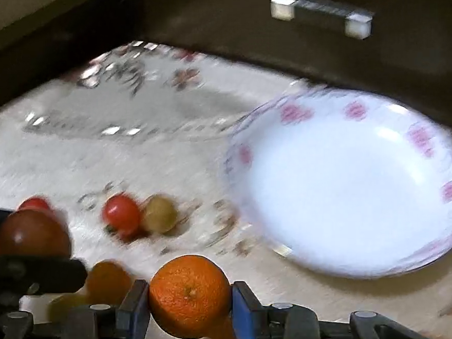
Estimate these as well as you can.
Which of the red tomato @ x=121, y=214 or the small orange @ x=190, y=297 could the wrist camera touch with a shorter straight move? Answer: The small orange
If the only one of the small orange @ x=190, y=297 and the metal handle left unmoved is the one nearest the lens, is the metal handle left unmoved? Answer: No
If a detector's box slid from the red tomato @ x=121, y=214 onto the small orange @ x=190, y=297 by mistake, did it slide right or left? Answer: Right
If you removed whichever of the yellowish fruit @ x=159, y=214 or the metal handle is further left in the image, which would remain? Answer: The metal handle
Trimming one side off the image so that the metal handle stays in, which side goes, the right or left? Answer: Left
If the arm adds an item to the left end of the row formed by the red tomato @ x=121, y=214 and the small orange @ x=190, y=297, which one does it go next to, the small orange @ x=190, y=297 or the red tomato @ x=121, y=214? Answer: The red tomato
